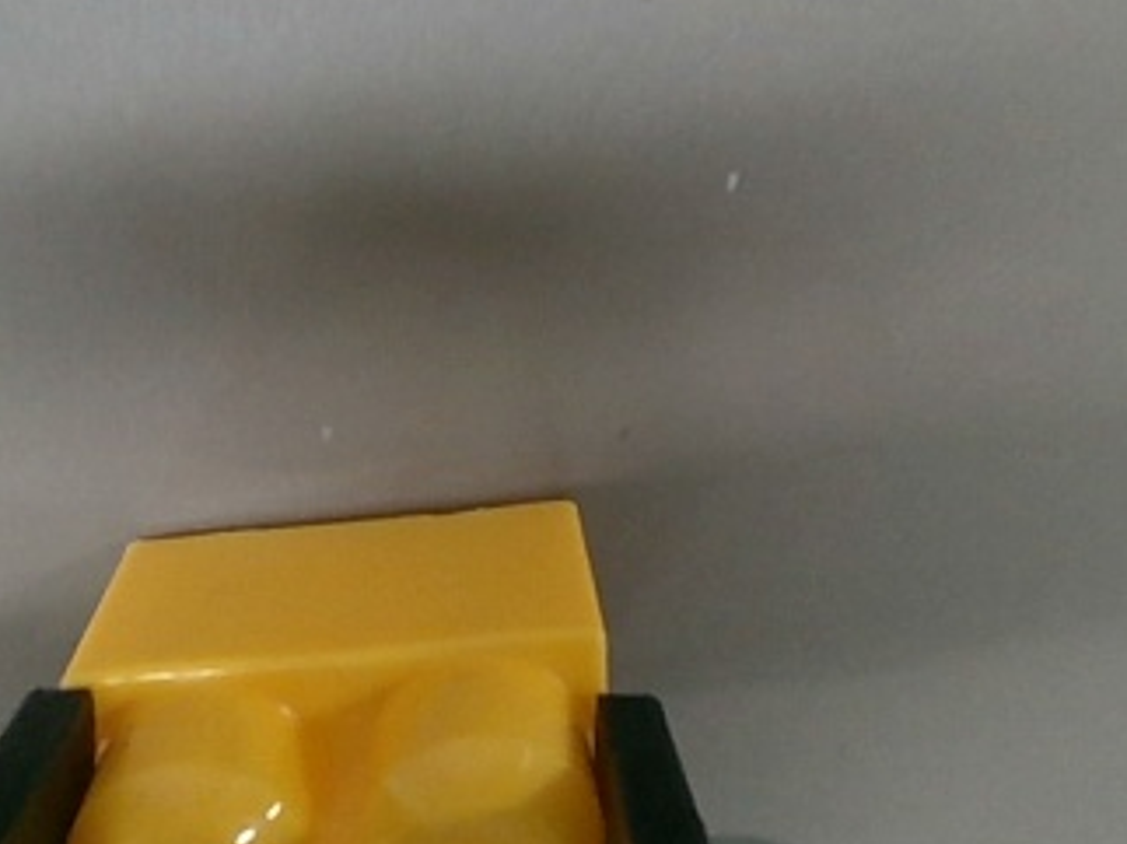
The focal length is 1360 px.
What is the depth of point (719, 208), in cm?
18.4
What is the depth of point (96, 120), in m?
0.18
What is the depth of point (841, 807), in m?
0.20
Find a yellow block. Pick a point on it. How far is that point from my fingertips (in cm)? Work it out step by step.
Where the fingertips would meet: pixel (342, 763), depth ≈ 16.4 cm
Yellow block: pixel (351, 705), depth ≈ 15.5 cm
Forward = object depth - fingertip depth = 15.5 - 16.4 = -0.9 cm
Right of the fingertips ≈ 0.2 cm
Down from the fingertips ≈ -1.0 cm
Straight-line distance = √(forward² + right² + down²) = √((-0.9)² + 0.2² + (-1.0)²) = 1.4 cm
